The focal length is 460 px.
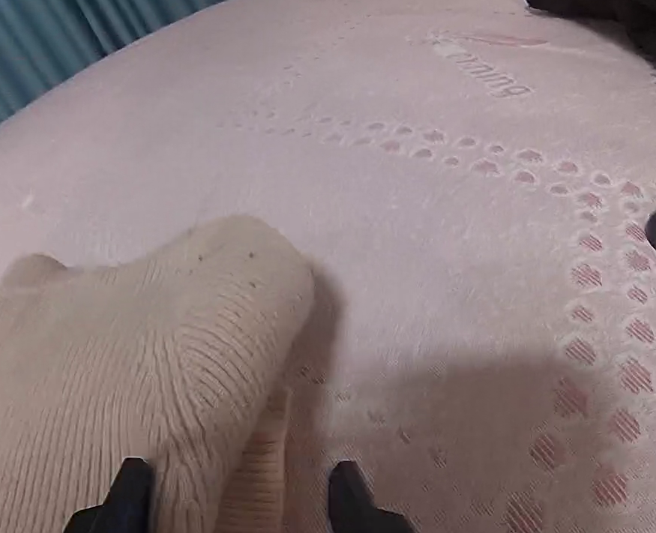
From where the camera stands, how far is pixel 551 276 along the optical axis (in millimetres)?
218

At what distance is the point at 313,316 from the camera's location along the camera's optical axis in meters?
0.239

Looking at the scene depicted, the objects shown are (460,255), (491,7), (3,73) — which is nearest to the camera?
(460,255)

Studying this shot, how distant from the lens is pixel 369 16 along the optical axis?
26.71 inches

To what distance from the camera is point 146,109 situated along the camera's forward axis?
0.633 meters

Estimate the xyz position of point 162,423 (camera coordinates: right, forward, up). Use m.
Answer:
(-0.051, 0.132, -0.049)

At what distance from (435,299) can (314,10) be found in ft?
2.634

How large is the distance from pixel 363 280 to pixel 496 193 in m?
0.108

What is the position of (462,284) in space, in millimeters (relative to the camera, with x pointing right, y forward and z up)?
(68, 229, -7)

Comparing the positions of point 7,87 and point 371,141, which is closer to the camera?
point 371,141

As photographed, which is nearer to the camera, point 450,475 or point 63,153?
point 450,475

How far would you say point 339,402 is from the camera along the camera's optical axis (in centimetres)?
19.6

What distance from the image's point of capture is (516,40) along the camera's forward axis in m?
0.478

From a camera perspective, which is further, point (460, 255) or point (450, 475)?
point (460, 255)

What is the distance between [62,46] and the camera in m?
1.806

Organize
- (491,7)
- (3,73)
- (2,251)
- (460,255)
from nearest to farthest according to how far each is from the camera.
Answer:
(460,255) < (2,251) < (491,7) < (3,73)

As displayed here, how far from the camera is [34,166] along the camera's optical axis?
65.8 cm

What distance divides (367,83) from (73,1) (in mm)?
2019

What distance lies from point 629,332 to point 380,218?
16.0cm

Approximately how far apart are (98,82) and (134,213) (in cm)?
86.9

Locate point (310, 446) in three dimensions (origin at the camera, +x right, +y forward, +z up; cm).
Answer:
(-0.6, 18.3, -7.4)

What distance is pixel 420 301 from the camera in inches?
8.99

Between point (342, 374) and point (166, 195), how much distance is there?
0.263 m
